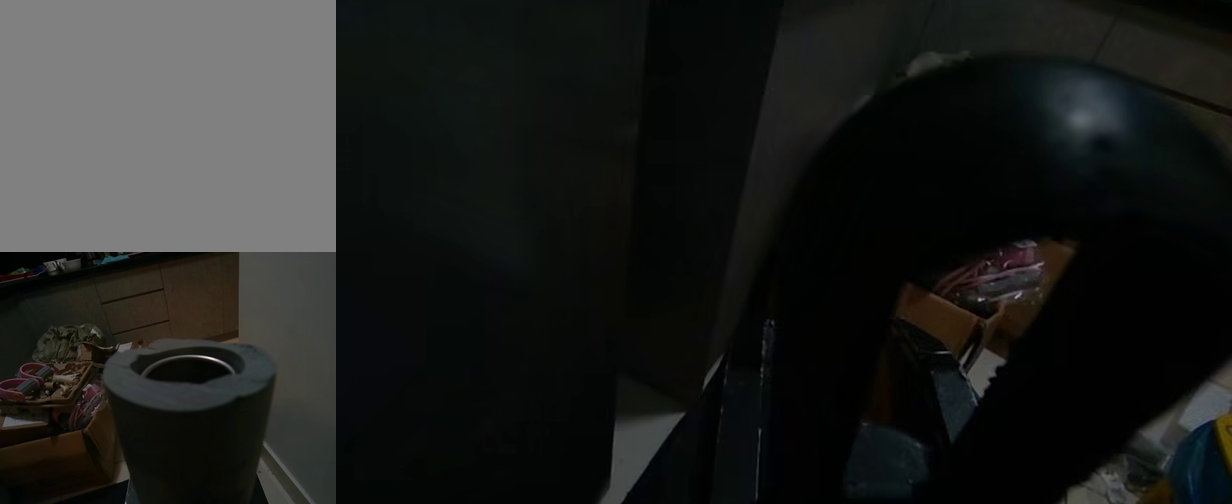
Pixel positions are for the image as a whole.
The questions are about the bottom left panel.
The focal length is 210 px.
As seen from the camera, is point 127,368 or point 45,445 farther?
point 45,445

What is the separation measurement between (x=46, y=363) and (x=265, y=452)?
1139 millimetres

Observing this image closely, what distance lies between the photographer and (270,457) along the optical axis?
77.6 centimetres

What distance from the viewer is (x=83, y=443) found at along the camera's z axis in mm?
745

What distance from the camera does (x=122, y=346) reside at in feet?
3.90

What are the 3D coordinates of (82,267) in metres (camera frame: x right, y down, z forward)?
(-0.540, -0.681, 1.339)

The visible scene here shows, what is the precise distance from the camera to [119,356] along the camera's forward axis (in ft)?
0.25

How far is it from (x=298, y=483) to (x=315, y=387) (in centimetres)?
36.3

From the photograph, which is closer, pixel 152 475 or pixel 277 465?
pixel 152 475

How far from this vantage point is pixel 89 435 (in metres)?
0.76

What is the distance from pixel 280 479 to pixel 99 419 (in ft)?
2.32

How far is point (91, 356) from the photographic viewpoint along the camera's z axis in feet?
3.75

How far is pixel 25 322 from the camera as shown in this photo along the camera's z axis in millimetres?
1263

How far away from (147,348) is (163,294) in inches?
57.00

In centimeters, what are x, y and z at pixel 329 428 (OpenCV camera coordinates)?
(36.4, 12.0, 47.6)

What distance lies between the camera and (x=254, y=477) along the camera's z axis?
0.07m
